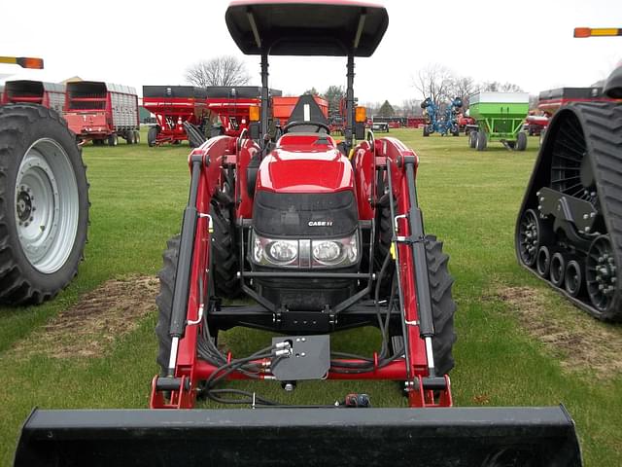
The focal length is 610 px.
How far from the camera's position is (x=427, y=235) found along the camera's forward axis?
3875mm

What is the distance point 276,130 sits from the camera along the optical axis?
5.05 meters

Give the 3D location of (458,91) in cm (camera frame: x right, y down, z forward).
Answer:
(1921, -1845, 7962)

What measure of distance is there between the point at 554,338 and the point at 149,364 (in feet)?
9.32

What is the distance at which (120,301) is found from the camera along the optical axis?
17.0 feet

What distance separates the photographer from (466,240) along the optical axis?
7355mm

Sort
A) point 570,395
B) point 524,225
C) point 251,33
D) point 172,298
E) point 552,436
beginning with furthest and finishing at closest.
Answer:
point 524,225, point 251,33, point 570,395, point 172,298, point 552,436

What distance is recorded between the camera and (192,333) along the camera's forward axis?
293cm

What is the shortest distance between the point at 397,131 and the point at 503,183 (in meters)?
33.8

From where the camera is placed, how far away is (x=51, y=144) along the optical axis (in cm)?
516

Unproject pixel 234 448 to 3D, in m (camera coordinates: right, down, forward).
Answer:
(-0.26, 0.74, 2.11)

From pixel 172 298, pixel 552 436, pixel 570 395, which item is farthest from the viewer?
pixel 570 395

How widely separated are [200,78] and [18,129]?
62657 mm

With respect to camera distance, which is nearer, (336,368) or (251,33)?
(336,368)

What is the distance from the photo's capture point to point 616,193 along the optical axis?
434cm

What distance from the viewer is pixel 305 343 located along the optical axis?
2840 millimetres

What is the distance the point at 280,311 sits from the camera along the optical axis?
3.22 metres

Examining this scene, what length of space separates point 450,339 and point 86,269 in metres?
4.15

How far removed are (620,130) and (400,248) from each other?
2.53m

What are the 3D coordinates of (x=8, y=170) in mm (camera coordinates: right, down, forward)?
(-2164, -448, 4363)

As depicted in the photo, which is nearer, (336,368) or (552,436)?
(552,436)

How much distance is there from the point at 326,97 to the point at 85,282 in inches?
190

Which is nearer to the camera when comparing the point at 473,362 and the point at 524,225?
the point at 473,362
